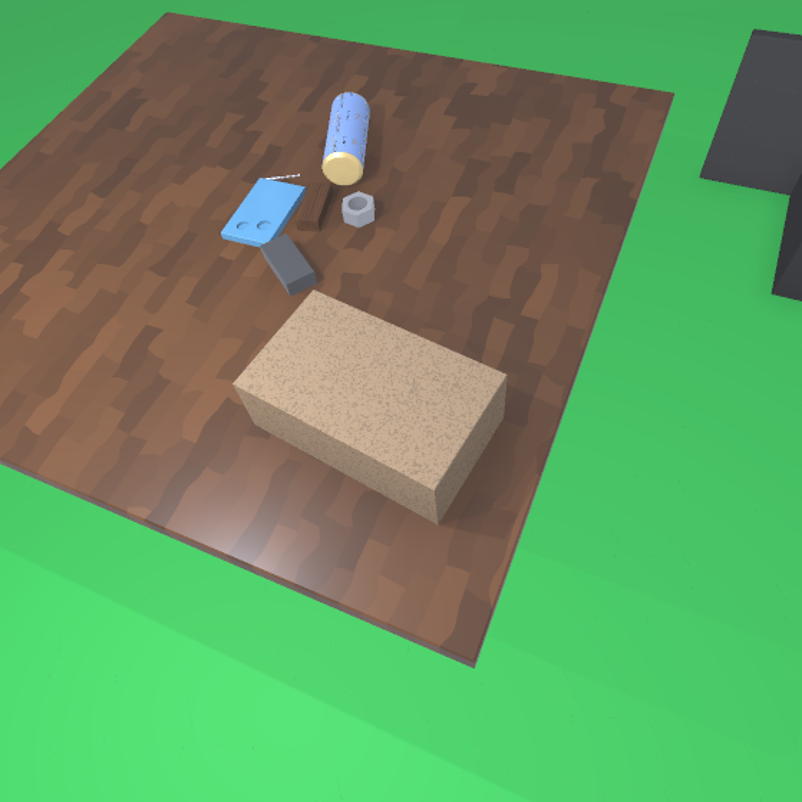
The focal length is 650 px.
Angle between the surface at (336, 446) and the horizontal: 89 deg
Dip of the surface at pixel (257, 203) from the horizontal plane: 0 deg
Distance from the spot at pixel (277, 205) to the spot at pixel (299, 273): 5.4 in
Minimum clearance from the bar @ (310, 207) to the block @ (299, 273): 1.1 in
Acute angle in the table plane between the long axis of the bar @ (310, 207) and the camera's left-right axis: 79 deg
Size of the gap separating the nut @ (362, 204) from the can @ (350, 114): 1.3 in
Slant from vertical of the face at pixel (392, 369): 90 deg
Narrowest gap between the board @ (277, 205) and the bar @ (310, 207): 0.3 in
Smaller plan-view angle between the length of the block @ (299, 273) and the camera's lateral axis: 59 deg
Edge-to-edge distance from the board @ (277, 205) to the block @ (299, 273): 0.4 in
